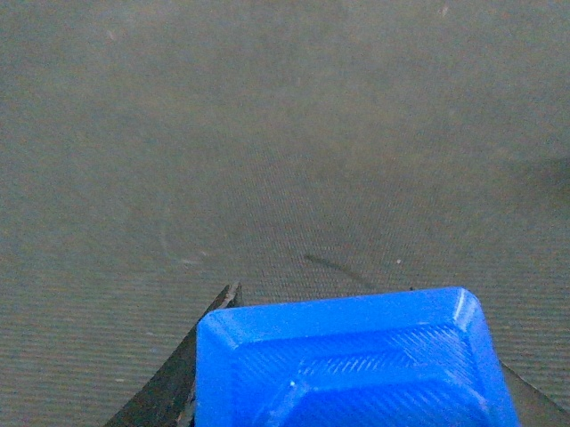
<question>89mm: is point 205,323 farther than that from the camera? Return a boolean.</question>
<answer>False</answer>
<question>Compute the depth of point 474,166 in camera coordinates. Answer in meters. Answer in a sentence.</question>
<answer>The depth of point 474,166 is 0.204m.</answer>
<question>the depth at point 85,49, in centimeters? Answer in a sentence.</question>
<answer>The camera sees point 85,49 at a depth of 30.3cm.</answer>
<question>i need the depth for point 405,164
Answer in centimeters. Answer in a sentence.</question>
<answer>In this image, the depth of point 405,164 is roughly 20.9cm.</answer>
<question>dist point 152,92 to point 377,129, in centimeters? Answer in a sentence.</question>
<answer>Point 152,92 and point 377,129 sit about 16.6cm from each other.</answer>
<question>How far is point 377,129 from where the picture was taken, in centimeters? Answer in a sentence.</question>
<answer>The camera sees point 377,129 at a depth of 22.7cm.</answer>
